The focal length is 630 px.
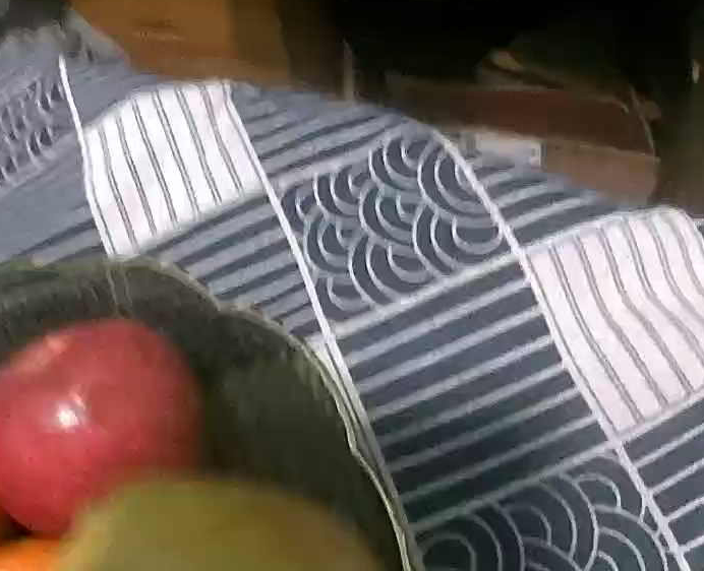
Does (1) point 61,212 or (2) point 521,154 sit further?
(2) point 521,154

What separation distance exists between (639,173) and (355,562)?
547 millimetres

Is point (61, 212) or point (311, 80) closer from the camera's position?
point (61, 212)

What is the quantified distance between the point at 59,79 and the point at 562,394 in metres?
0.281

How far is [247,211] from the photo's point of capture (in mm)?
251

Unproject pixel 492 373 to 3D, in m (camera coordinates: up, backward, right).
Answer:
(-0.027, -0.204, 0.047)

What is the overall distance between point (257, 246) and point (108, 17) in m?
0.692

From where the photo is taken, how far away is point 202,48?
751mm

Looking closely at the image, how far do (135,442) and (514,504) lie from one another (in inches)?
4.49

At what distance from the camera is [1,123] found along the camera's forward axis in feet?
0.985

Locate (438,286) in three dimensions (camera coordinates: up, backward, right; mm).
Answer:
(0, -220, 30)

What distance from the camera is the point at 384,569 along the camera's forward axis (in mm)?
129

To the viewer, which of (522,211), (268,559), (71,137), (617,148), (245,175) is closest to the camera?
(268,559)

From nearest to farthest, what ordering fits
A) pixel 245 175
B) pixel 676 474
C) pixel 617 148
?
pixel 676 474 → pixel 245 175 → pixel 617 148

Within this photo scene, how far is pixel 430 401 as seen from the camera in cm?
20.4

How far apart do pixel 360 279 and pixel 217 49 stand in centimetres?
61.5

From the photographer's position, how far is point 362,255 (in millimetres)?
233

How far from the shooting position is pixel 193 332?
0.189 meters

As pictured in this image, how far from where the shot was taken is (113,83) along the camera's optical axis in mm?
286

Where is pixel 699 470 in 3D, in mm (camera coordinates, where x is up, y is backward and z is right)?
(-51, -173, 113)

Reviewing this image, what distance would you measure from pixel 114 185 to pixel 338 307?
0.117 metres

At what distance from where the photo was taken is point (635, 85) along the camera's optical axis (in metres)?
0.618

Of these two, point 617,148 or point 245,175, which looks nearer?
point 245,175
